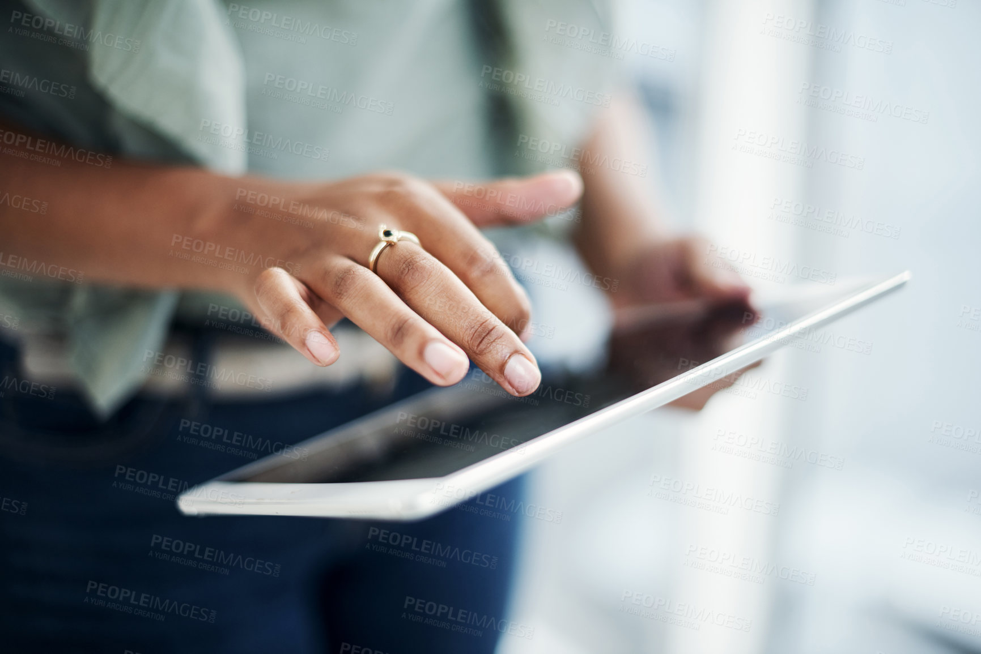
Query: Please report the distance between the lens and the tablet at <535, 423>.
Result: Looks like 23 centimetres.
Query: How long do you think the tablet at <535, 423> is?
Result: around 27 centimetres
